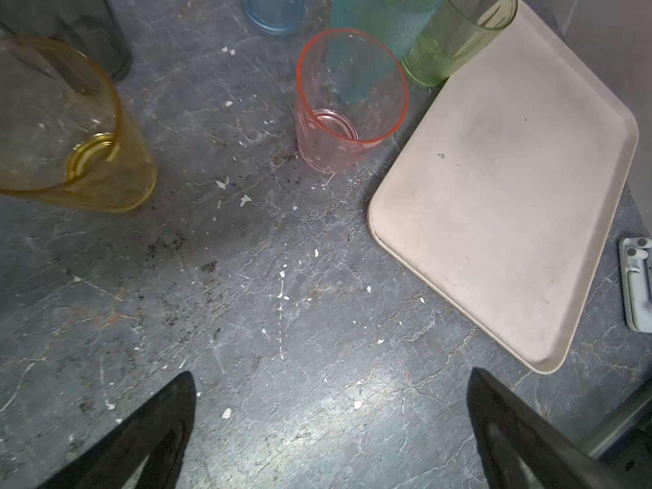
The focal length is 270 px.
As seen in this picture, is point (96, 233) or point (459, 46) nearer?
point (96, 233)

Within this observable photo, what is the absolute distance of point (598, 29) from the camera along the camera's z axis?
38.7 centimetres

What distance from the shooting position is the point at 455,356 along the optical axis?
11.02 inches

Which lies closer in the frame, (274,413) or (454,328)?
(274,413)

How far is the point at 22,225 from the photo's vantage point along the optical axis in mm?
214

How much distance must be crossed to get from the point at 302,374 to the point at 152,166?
206mm

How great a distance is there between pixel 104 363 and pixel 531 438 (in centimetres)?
26.4

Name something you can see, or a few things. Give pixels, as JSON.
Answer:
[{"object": "pink glass", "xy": [350, 101]}]

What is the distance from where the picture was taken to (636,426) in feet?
1.038

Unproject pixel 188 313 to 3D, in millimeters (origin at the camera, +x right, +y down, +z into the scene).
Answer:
(-112, 52, 230)

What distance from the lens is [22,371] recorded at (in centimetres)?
20.4

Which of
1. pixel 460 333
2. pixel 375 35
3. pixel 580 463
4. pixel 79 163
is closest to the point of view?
pixel 580 463

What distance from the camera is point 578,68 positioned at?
14.58 inches

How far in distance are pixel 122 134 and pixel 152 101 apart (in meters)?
0.117

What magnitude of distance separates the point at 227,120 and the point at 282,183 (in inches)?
2.98

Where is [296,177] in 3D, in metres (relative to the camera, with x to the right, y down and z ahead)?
(-0.029, -0.061, 0.265)

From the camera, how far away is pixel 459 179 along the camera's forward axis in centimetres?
30.9

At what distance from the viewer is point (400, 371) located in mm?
265
